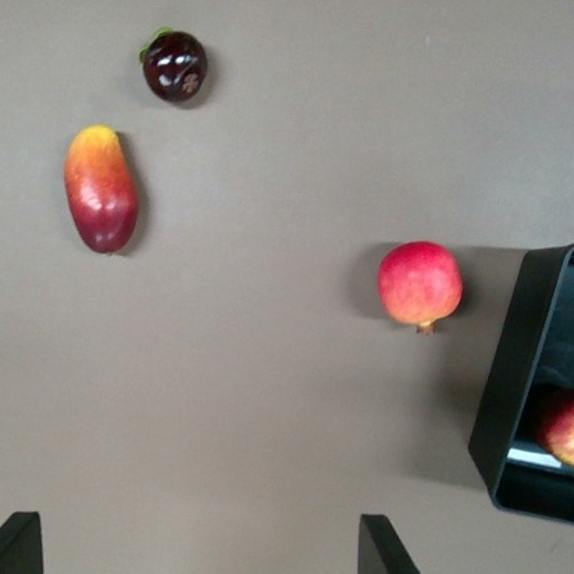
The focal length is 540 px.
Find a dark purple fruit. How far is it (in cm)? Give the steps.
Pixel: (175, 66)
Opposite edges: (151, 42), (199, 90)
Size in the image = sqrt((199 - 151)^2 + (90 - 42)^2) = 68 px
Actual size ≈ 5.8 cm
Distance from the camera = focal length * actual size / size in the image = 540 * 5.8 / 68 = 46.1 cm
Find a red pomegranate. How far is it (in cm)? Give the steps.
Pixel: (420, 284)
Opposite edges: (420, 242), (420, 330)
Size in the image = 330 - 242 = 88 px
Actual size ≈ 8.3 cm
Distance from the camera = focal length * actual size / size in the image = 540 * 8.3 / 88 = 50.9 cm
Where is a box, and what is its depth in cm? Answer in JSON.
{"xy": [517, 364], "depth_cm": 48.5}
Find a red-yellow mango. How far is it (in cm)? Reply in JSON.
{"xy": [102, 186], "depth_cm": 50.7}
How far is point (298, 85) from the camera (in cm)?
52.1
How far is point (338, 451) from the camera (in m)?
0.591
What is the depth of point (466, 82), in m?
0.503
